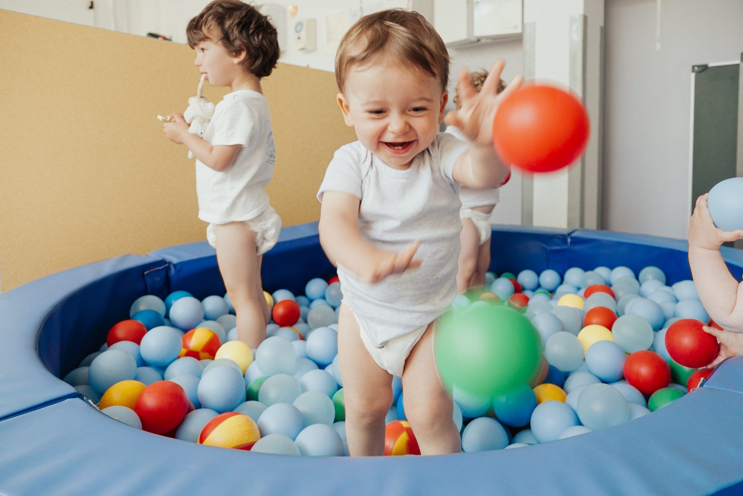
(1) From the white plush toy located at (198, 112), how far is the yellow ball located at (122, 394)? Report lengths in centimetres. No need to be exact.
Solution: Just about 54 cm.
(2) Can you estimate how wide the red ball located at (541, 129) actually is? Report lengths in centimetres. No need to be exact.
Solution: Something like 8 cm.
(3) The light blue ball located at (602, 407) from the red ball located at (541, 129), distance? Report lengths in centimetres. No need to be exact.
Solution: About 46 cm apart.
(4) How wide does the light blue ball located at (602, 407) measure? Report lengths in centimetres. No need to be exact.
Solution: 7 cm, roughly.
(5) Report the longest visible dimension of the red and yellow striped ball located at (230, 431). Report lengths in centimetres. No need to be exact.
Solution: close to 7 cm
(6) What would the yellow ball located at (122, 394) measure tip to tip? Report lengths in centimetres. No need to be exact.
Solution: About 7 cm.
